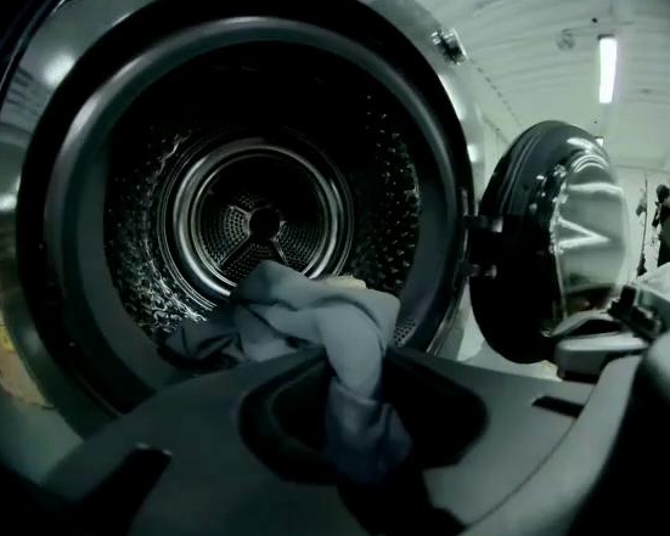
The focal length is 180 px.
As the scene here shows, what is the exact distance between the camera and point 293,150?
49.5cm

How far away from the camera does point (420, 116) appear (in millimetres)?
147

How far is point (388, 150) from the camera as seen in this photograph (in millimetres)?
357

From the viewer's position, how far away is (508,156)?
0.525 feet

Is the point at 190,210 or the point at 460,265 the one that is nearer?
the point at 460,265

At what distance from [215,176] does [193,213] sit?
118mm

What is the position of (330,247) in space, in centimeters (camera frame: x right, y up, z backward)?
(-1.8, 7.2, -63.7)

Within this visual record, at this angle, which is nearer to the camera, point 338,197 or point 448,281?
point 448,281

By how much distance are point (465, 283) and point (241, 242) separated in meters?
0.564

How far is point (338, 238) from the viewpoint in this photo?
0.637 meters

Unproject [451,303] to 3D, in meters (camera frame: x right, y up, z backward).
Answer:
(0.183, -0.058, -0.254)

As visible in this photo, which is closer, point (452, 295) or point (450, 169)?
point (450, 169)

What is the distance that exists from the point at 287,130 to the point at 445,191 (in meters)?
0.495

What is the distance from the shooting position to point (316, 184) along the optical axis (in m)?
0.562

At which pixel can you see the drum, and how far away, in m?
[259,223], 0.530 m

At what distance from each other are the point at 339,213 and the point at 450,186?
1.479ft

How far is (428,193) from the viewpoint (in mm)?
228

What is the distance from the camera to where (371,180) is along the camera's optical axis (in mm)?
477
